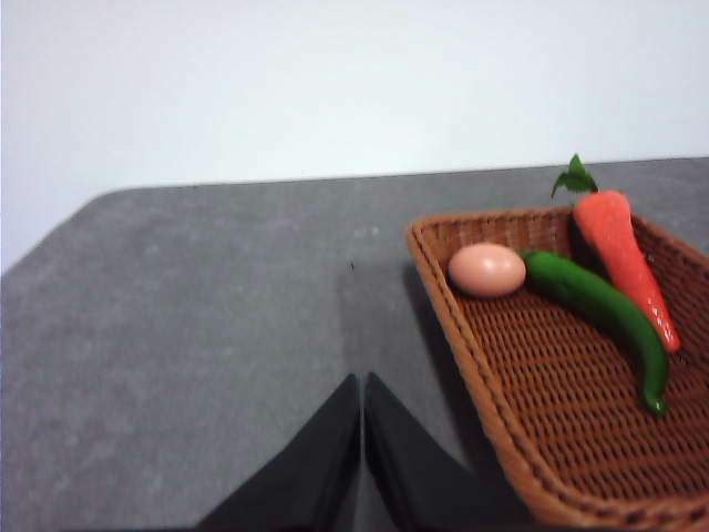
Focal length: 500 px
**Question:** Can you tell how far the basket at (532, 378) is from the camera? Roughly is fine. Say it as you would aloud.
**Answer:** thirty-two centimetres

**Question:** Can you tell how far the red-orange carrot at (626, 261) is from the camera? Roughly is fine. Say it as you would aloud.
**Answer:** thirty-seven centimetres

**Question:** Can you tell how far the green pepper at (605, 310) is from the camera? Roughly is fine. Say it as you would aloud.
**Answer:** thirty-five centimetres

**Question:** Can you tell how far the tan egg at (487, 270) is from the camera? Roughly is fine. Say it as you would aloud.
**Answer:** thirty-nine centimetres

**Question:** Can you tell how far the spot at pixel (329, 152) is from the camera? Roughly is fine. Say it as you would aloud.
**Answer:** seventy-three centimetres

